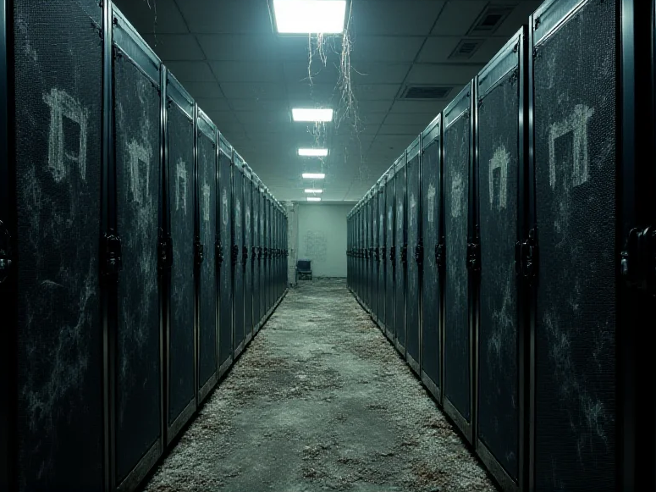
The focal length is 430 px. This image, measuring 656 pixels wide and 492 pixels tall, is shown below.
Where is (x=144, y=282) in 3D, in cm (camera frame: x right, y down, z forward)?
(-82, 16, 192)

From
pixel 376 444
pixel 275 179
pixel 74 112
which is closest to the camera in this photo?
pixel 74 112

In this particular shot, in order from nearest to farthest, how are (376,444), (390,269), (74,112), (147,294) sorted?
(74,112)
(147,294)
(376,444)
(390,269)

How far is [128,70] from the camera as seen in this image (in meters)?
1.73

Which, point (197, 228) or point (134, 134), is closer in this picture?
point (134, 134)

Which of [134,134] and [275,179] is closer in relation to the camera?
[134,134]

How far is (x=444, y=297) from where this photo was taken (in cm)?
280

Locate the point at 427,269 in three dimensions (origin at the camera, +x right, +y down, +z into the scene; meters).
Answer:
(0.75, 0.18, 3.24)

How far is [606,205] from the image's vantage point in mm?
1189

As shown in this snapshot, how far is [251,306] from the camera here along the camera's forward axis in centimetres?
511

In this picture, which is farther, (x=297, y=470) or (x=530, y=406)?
(x=297, y=470)

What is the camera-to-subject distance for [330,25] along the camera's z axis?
3.69 metres

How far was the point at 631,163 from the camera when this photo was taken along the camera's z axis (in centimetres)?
107

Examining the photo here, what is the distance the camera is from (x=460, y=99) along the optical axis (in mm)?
2472

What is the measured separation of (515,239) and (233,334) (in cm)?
291

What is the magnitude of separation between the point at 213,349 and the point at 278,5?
108 inches

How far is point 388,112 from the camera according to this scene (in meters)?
6.15

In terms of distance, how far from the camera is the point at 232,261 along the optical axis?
3.93m

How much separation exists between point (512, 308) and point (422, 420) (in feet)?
4.09

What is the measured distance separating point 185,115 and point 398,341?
3.07 meters

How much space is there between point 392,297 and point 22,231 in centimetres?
419

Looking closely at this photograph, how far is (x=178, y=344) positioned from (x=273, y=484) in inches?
36.5

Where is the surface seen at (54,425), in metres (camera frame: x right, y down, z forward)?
(-0.78, 0.51, 1.23)
